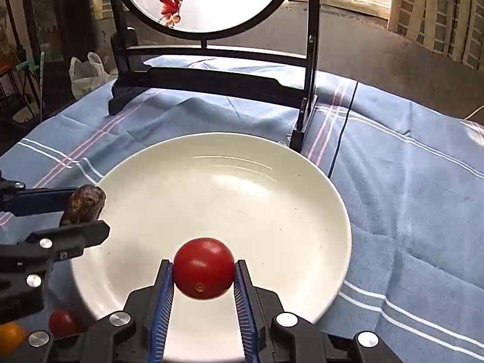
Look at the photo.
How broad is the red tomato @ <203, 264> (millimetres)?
27 millimetres
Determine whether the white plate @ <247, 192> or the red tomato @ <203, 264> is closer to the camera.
the red tomato
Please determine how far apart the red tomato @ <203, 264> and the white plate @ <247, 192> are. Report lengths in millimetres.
187 millimetres
